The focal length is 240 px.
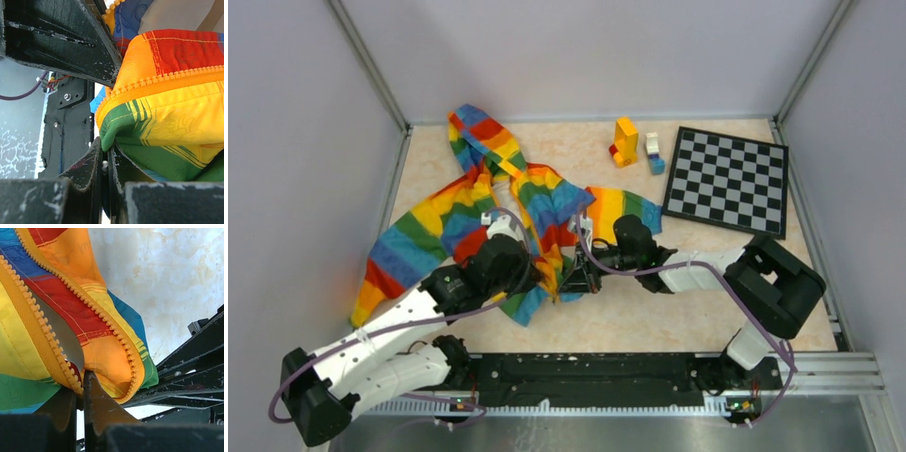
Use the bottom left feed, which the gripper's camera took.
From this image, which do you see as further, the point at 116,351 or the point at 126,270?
the point at 126,270

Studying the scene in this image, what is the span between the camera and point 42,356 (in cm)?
12.3

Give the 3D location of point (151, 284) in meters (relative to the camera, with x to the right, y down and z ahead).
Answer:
(0.052, -0.073, 0.332)

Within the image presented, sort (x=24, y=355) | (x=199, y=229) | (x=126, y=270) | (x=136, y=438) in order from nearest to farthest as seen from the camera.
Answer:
(x=136, y=438)
(x=24, y=355)
(x=126, y=270)
(x=199, y=229)

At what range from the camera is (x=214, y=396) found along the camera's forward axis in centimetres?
18.1

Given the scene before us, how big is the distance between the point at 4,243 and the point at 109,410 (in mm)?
174

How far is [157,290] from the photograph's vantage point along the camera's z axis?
33.8cm

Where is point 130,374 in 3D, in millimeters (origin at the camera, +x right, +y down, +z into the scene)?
(11, 20, 147)

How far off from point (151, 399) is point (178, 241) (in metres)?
0.25

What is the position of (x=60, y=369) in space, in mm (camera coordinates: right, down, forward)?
(-25, 14, 116)

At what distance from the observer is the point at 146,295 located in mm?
329

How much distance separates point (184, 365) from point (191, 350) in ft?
0.04

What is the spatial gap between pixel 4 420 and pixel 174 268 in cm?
35.2

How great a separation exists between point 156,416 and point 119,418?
1.043 ft

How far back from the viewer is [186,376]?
0.16 meters

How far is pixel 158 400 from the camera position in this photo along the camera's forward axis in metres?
0.19

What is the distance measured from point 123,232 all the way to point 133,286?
6.5 cm

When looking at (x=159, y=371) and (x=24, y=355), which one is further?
(x=159, y=371)

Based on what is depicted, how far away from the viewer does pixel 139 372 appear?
5.79 inches

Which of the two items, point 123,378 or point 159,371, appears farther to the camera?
point 159,371

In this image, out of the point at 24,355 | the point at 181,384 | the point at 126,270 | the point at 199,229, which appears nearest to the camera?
the point at 24,355

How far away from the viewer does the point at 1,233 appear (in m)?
0.19

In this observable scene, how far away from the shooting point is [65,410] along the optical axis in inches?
3.29
